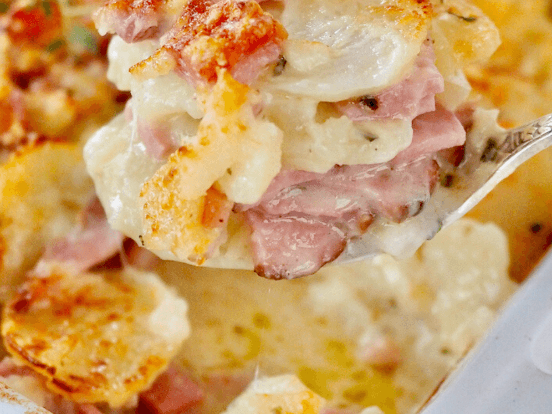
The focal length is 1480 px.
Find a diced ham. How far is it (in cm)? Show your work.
Pixel: (345, 202)
Edge pixels: (253, 253), (465, 133)
Span in the image = √((465 − 253)² + (253 − 133)²) = 244 px
True span ≈ 5.2 cm
Distance = focal length × true span / span in the image = 1480 × 5.2 / 244 = 31.5 cm
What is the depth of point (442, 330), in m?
0.356
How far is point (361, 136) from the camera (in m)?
0.310
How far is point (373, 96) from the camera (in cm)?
30.8
